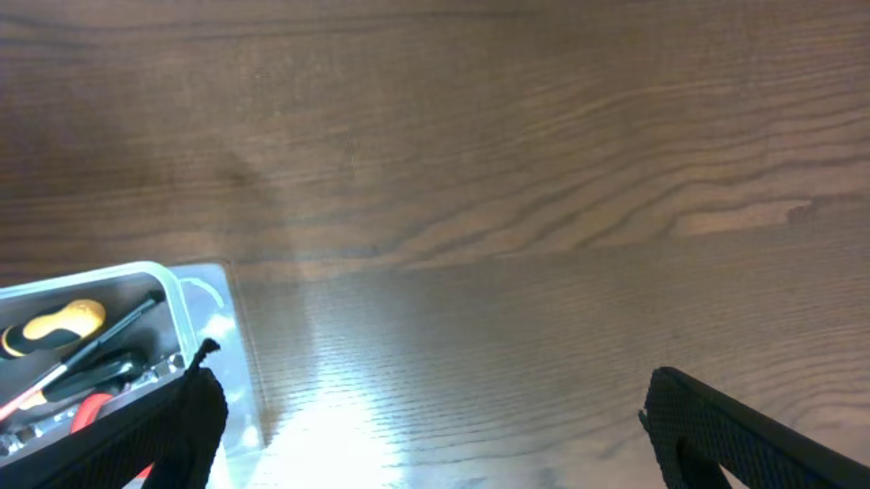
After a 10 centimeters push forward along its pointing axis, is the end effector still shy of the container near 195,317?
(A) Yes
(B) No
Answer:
A
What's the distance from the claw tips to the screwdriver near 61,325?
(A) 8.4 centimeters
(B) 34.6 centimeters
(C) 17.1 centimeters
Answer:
B
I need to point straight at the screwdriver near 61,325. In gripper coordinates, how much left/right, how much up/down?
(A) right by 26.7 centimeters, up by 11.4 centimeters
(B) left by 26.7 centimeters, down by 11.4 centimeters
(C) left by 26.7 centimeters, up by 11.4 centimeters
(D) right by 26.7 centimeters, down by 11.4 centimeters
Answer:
B
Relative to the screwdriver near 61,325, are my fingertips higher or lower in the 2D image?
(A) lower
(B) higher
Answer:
A
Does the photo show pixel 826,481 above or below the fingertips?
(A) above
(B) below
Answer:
B
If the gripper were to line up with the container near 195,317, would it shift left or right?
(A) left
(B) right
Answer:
A
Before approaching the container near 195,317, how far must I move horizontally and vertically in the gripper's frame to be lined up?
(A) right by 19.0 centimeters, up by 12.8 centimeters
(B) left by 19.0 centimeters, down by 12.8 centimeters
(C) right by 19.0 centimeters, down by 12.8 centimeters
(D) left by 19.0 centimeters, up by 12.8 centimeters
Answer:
B
